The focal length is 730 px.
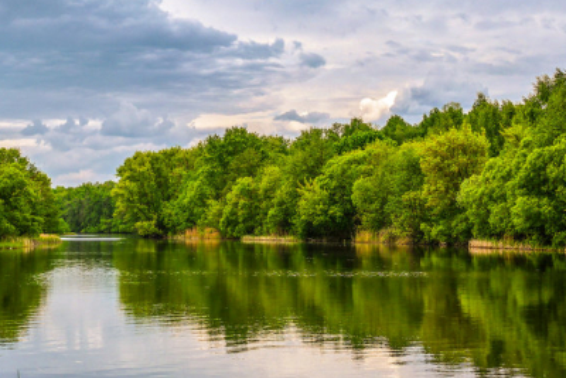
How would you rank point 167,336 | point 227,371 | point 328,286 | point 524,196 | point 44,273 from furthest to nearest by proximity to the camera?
point 524,196, point 44,273, point 328,286, point 167,336, point 227,371

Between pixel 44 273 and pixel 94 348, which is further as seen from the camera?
pixel 44 273

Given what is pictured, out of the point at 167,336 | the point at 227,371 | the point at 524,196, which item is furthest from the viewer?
the point at 524,196

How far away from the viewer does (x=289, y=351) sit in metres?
16.7

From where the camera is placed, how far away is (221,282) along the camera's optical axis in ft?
120

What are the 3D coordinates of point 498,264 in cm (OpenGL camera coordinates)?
(1422, -505, -5049)

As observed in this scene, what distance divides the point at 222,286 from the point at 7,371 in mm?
20566

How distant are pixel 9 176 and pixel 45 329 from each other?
6031 cm

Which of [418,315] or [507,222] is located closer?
[418,315]

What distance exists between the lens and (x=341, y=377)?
14018 millimetres

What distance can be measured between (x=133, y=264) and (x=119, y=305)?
2772 cm

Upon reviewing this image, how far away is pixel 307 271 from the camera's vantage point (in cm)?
4463

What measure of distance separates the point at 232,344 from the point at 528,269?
30835 millimetres

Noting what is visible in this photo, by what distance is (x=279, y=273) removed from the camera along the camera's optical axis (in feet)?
138

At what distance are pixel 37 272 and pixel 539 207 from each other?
43929 millimetres

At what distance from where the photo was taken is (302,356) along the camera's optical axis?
1621 cm

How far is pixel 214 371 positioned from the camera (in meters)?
14.3

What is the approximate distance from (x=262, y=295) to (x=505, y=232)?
165ft

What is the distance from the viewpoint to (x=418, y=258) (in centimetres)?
6084

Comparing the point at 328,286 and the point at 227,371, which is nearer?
the point at 227,371

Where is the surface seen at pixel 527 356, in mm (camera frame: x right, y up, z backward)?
(5246, -3646, -16478)

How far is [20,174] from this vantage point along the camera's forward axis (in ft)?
251

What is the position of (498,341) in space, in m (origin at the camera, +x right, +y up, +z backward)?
(5.20, -3.74, -18.41)
